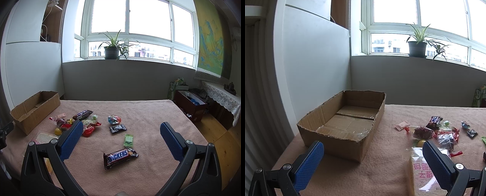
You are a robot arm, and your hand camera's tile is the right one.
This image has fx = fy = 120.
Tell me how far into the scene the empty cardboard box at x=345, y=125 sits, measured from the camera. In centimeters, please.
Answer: I'd estimate 32.7cm.
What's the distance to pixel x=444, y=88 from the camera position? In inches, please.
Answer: Maybe 30.6in.
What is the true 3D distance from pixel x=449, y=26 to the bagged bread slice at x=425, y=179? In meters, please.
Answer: I get 1.914m.
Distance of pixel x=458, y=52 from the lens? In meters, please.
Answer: 1.245m, roughly.
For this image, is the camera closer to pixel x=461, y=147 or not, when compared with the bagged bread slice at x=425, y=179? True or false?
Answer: False
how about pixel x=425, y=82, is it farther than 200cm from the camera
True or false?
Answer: False
